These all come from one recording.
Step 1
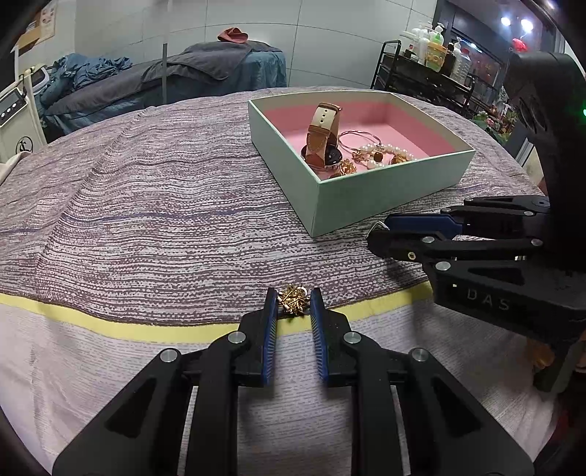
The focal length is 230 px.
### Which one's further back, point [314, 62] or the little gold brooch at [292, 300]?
I'd go with point [314, 62].

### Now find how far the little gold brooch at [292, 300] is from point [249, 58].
Looks like 0.839 meters.

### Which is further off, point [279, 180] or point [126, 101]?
The farther one is point [126, 101].

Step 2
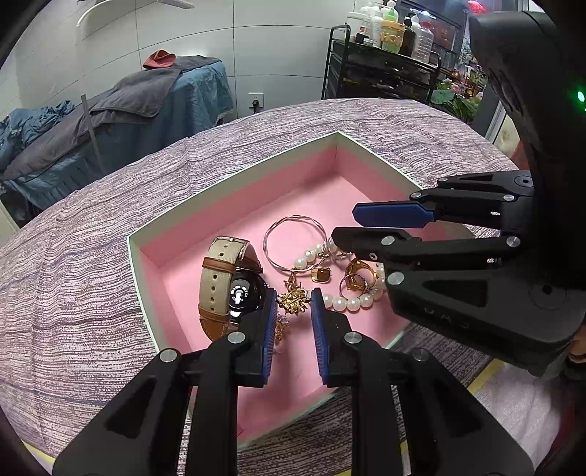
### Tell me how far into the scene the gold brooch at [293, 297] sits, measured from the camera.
0.124 meters or so.

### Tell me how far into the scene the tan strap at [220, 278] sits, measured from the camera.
That's 0.104 meters.

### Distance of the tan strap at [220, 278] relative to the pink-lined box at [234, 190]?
0.082 meters

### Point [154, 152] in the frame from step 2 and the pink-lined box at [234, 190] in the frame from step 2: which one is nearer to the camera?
The pink-lined box at [234, 190] in the frame from step 2 is in front.

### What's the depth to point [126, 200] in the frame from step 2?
0.219 meters or so.

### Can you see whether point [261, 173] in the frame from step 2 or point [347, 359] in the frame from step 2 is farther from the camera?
It's point [261, 173] in the frame from step 2.

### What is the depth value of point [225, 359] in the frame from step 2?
Roughly 0.066 meters.

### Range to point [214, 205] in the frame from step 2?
Depth: 0.162 meters.

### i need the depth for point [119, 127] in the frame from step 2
Depth: 0.472 meters.

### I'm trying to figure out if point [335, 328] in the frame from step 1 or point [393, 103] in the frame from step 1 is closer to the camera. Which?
Point [335, 328] in the frame from step 1 is nearer the lens.

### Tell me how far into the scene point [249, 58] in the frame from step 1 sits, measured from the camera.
0.606 meters, roughly.

